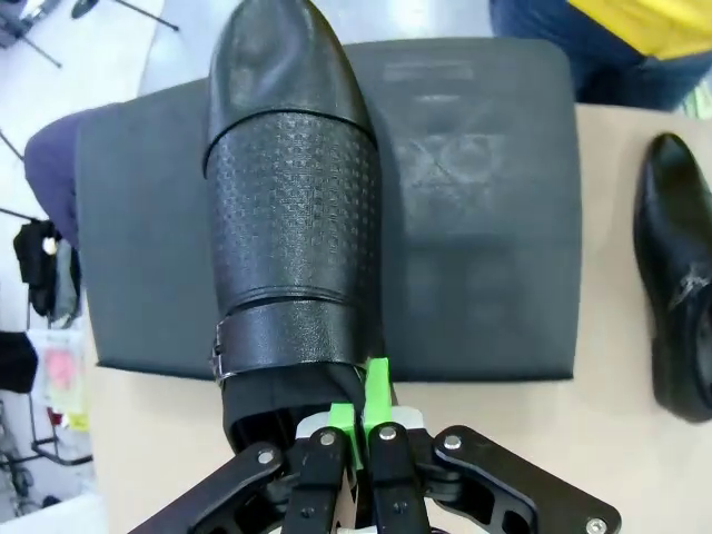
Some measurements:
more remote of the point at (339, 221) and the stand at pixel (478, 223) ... stand at pixel (478, 223)
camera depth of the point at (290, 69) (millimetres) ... 148
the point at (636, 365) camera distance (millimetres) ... 313
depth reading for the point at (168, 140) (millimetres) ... 301
